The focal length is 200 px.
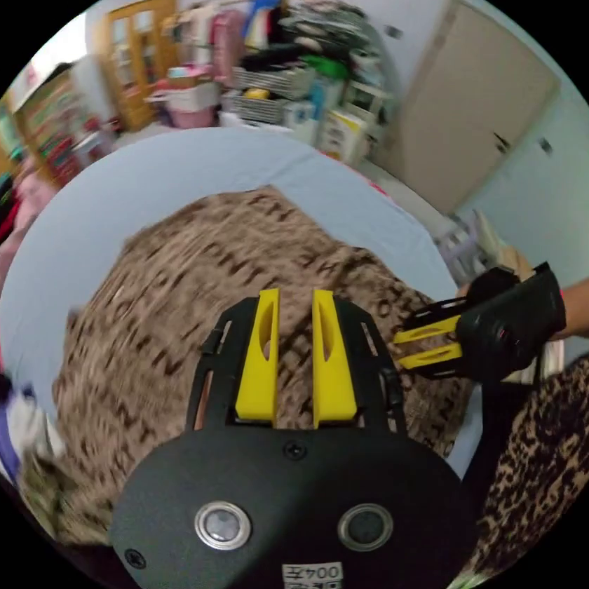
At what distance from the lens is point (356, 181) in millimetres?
401

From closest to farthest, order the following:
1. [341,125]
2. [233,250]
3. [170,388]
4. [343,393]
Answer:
[343,393], [170,388], [233,250], [341,125]

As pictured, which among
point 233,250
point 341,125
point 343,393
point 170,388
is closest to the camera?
point 343,393

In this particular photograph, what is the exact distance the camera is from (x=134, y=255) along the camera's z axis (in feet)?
0.707

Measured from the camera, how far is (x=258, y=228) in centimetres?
25.3

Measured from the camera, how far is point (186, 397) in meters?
0.170

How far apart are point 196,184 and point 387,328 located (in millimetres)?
348

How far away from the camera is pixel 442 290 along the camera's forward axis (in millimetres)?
346

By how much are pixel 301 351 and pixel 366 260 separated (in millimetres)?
149

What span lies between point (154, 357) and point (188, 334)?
5.0 centimetres

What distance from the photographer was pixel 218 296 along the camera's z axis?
21.5cm

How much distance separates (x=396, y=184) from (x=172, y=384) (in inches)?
88.80

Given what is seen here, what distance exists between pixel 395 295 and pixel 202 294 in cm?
24.1

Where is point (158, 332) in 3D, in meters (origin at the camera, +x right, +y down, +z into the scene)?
(-0.153, 0.042, 0.191)

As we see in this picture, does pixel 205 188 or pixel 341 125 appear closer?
pixel 205 188

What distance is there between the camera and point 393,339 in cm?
22.4

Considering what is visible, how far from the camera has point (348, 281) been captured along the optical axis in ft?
0.791

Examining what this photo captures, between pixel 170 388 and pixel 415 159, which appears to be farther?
pixel 415 159

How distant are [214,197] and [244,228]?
0.075 metres

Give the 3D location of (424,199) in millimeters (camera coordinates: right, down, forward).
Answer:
(1384, -1015, 1715)

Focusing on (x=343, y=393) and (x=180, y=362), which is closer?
(x=343, y=393)

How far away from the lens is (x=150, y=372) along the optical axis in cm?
17.4

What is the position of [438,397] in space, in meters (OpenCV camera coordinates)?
(0.198, 0.141, 0.207)
